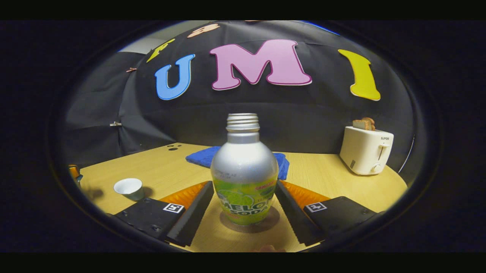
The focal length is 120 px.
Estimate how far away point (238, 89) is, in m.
0.434
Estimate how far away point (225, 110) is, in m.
0.491
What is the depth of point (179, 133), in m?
0.638
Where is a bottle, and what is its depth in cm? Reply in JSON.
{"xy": [243, 164], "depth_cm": 10.7}
